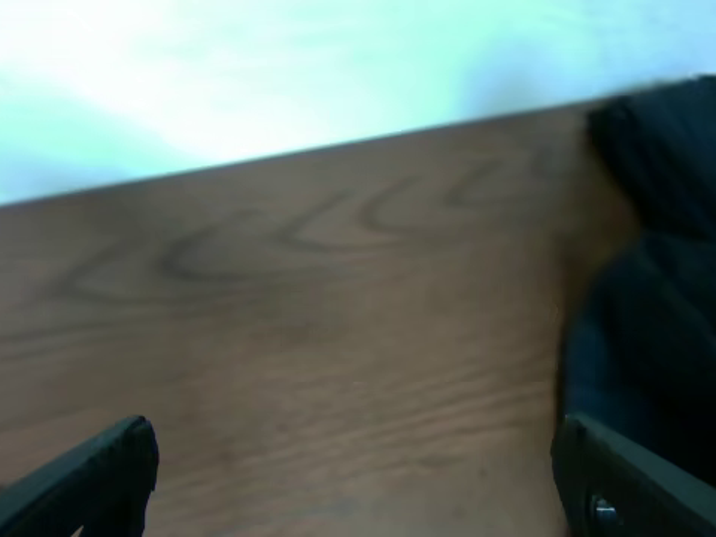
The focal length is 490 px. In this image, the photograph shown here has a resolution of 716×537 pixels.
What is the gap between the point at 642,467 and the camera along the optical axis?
2.86 inches

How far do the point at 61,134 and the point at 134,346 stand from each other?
0.611 ft

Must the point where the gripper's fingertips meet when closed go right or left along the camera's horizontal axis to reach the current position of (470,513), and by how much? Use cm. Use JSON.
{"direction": "right", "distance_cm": 9.2}

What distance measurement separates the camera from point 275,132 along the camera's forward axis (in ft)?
1.617

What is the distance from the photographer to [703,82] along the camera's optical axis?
2.043ft

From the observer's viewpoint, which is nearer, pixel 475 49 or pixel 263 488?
pixel 263 488

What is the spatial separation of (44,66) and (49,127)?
5.9 centimetres

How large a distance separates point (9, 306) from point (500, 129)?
56.3 centimetres

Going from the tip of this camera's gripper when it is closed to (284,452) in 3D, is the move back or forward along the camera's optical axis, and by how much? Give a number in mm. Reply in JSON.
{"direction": "forward", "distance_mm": 288}

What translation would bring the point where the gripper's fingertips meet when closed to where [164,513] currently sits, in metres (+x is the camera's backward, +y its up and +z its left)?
(-0.252, -0.144, 0.139)

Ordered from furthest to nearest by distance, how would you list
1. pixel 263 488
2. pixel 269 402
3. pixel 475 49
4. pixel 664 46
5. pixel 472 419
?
pixel 664 46 > pixel 475 49 > pixel 472 419 > pixel 269 402 > pixel 263 488

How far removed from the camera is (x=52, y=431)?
35.8cm

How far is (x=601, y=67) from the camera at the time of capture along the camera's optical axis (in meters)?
0.625

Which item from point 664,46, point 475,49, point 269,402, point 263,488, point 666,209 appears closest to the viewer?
point 263,488

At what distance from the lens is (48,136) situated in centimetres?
39.6

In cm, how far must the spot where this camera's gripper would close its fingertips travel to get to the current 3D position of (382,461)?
32.5

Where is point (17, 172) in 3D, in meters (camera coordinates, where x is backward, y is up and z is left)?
(-0.414, 0.083, 0.295)

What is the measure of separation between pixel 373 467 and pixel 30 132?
387 millimetres

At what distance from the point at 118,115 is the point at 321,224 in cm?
20.6

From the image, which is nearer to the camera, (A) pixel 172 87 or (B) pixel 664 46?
(A) pixel 172 87

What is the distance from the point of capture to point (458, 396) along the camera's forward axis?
0.436 meters

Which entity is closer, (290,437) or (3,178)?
(290,437)

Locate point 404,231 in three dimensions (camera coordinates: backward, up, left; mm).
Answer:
(-513, 39, -50)

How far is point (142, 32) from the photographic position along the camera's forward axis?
1.155ft

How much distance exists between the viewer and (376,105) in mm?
518

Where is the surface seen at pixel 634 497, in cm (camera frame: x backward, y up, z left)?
(-7.0, -3.4, -4.0)

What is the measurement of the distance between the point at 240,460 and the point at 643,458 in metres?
0.350
